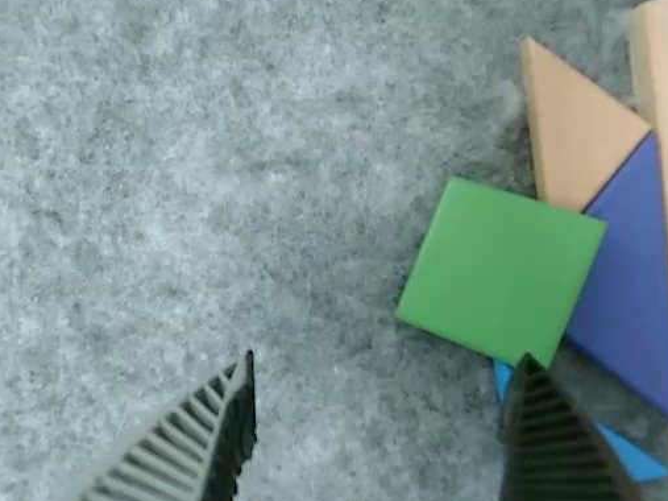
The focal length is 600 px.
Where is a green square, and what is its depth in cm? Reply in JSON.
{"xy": [503, 260], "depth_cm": 12.9}
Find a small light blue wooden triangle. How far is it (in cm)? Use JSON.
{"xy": [644, 470], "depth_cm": 13.4}
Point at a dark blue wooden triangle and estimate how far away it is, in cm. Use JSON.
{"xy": [621, 324], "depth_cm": 13.4}
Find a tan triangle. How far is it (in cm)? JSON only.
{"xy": [583, 131], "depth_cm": 13.5}
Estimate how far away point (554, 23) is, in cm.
13.9
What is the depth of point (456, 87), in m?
0.141
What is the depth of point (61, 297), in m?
0.151
